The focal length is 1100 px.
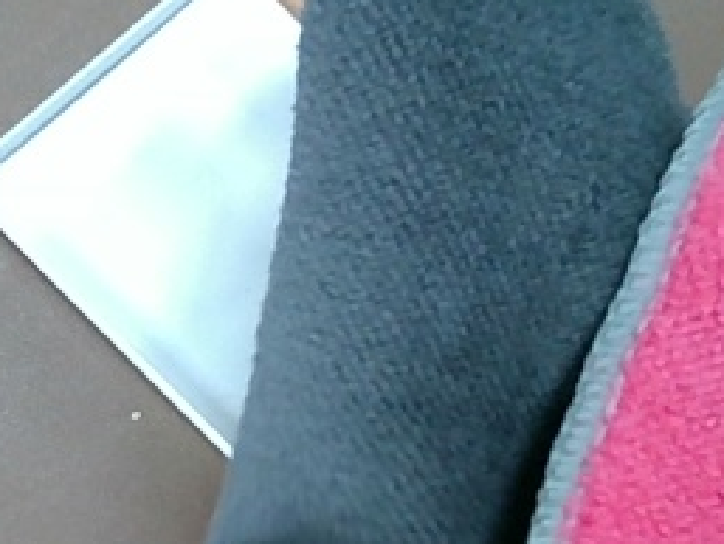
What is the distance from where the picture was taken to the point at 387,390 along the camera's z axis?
0.406 ft

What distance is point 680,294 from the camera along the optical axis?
12.5cm

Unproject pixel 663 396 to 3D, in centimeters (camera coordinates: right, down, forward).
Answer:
(3.3, 1.4, 12.3)

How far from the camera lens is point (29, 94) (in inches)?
10.78

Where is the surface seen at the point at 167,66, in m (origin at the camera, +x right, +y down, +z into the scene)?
(-0.050, -0.052, 0.283)

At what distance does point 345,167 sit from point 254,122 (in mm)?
162

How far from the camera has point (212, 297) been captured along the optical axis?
271 mm

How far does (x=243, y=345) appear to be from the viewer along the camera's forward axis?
27.2cm

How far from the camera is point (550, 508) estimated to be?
12.1 centimetres

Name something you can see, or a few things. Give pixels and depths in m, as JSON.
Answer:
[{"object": "towel", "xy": [528, 393], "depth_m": 0.125}]

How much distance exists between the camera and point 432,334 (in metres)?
0.125

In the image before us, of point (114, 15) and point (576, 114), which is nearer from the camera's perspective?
point (576, 114)

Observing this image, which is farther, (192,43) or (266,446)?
(192,43)

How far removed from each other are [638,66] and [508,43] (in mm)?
16

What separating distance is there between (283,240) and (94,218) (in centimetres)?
14.7

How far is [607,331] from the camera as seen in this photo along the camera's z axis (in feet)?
0.409
